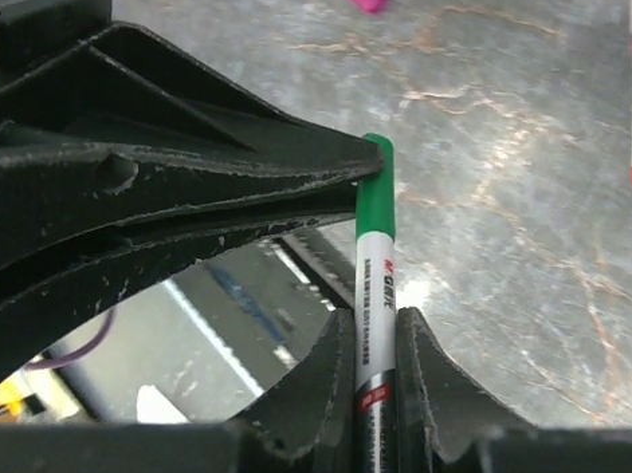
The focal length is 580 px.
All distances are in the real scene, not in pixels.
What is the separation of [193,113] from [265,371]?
0.316m

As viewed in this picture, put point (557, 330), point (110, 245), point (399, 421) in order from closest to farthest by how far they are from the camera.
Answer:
point (399, 421) → point (110, 245) → point (557, 330)

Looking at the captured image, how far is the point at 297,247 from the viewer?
0.392m

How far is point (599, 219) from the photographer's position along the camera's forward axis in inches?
9.55

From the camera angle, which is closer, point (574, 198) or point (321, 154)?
point (321, 154)

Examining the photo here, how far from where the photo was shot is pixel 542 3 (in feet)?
0.777

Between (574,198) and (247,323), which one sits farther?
(247,323)

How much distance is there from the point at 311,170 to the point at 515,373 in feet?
0.649

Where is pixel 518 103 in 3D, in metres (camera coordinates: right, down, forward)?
(0.092, -0.060, 0.255)

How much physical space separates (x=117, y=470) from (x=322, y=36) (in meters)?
0.317

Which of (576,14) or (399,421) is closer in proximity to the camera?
(399,421)

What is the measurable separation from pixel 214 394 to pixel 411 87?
1.085 feet

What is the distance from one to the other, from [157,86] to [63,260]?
0.065 m

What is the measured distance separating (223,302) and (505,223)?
0.812 feet

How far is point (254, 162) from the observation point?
0.469 feet

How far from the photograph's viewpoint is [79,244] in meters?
0.126

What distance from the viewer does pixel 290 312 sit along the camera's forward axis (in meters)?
0.406

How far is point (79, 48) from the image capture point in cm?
14.2

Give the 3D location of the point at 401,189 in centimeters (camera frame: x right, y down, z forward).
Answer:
(4.7, -2.6, 31.4)

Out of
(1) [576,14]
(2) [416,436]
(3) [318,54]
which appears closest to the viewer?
(2) [416,436]

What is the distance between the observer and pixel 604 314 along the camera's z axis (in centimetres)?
25.1

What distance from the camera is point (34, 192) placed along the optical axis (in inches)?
4.11

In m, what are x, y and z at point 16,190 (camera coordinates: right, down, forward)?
(-0.049, -0.007, 0.101)
